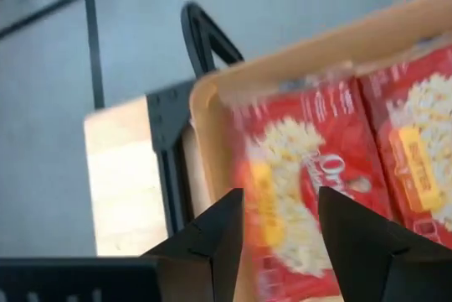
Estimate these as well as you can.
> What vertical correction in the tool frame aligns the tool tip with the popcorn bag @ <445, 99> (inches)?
up: 1.0
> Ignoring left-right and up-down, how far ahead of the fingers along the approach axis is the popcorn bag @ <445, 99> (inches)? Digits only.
3.9
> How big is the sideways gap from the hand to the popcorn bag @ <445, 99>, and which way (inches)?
right: 4.8
